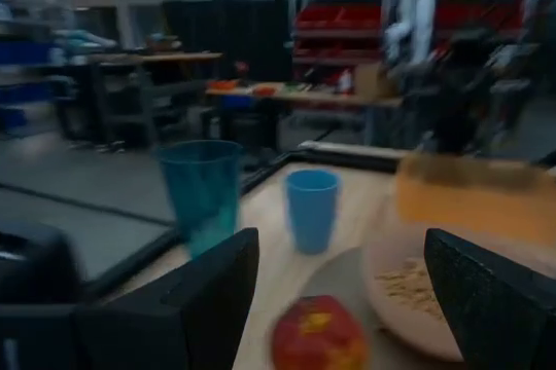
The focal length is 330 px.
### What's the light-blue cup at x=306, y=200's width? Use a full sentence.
The real width of the light-blue cup at x=306, y=200 is roughly 6 centimeters.

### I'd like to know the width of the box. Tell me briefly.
The real width of the box is roughly 30 centimeters.

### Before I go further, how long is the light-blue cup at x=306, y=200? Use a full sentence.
At full length, the light-blue cup at x=306, y=200 measures close to 12 centimeters.

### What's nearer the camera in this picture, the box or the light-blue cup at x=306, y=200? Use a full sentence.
Of the box and the light-blue cup at x=306, y=200, the shallower in depth is the light-blue cup.

